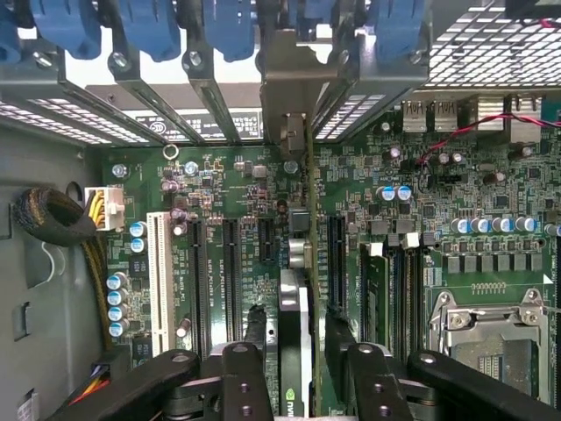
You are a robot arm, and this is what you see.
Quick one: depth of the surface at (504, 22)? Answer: approx. 4.2 inches
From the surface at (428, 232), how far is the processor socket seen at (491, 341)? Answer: approx. 3.3 inches
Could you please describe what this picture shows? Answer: A black gripper reaches into an open computer case, over a green circuit board with slots, connectors and many small electronic components.
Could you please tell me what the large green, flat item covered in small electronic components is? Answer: A computer motherboard
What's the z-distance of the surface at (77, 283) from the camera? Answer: approx. 7.3 inches
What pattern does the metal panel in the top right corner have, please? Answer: A grid of small holes
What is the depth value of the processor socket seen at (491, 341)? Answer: approx. 8.3 inches
